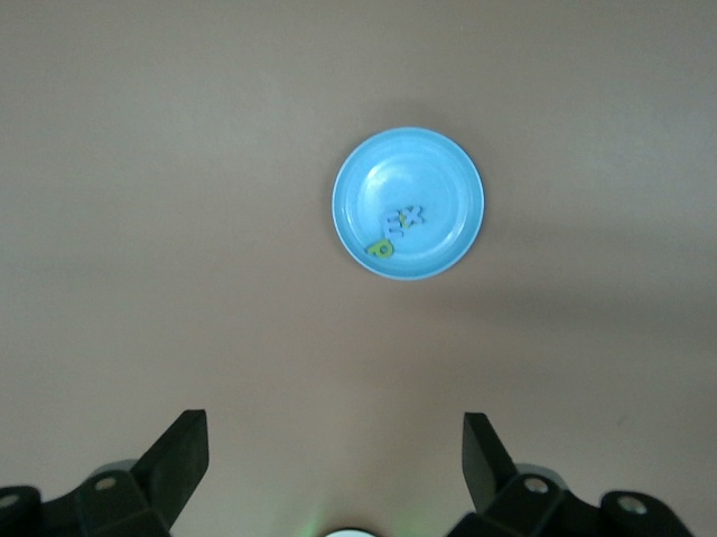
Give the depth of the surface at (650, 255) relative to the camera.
592 mm
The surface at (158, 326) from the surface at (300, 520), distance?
401 mm
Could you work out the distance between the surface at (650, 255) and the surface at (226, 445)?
698 mm
